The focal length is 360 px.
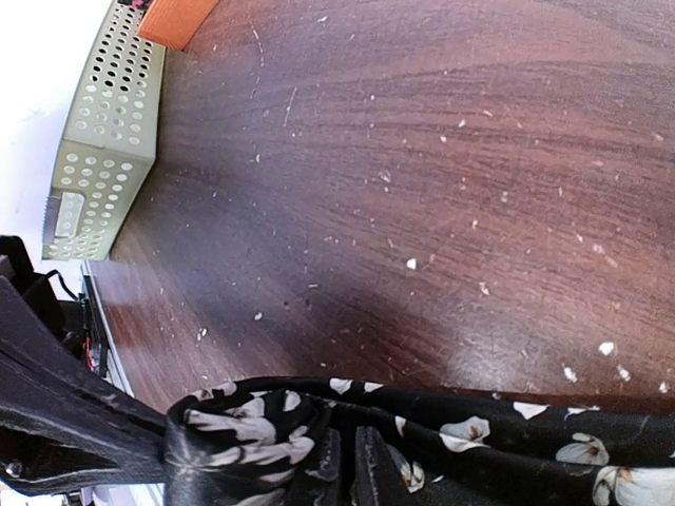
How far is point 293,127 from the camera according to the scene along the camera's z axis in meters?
0.139

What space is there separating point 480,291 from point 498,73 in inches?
2.30

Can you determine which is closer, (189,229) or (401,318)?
(401,318)

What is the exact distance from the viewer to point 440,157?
93 millimetres

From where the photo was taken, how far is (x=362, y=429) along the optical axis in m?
0.084

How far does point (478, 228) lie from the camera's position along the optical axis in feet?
0.276

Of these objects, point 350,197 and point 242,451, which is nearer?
point 242,451

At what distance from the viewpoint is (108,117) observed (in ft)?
0.750

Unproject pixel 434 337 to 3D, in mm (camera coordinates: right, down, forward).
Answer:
(24, 22, 89)

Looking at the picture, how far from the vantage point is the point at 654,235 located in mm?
55

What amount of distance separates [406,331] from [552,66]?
0.081 meters

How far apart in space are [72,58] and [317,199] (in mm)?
585

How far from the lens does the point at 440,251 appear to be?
9.1 cm

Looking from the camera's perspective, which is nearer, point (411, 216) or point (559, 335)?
point (559, 335)

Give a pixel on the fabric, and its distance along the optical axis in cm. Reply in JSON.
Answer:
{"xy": [454, 432], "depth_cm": 7.7}

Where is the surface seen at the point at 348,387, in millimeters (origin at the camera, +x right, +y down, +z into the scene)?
(2, 40, 99)

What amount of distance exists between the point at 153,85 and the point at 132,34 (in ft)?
0.262

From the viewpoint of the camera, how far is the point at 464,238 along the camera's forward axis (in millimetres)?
86
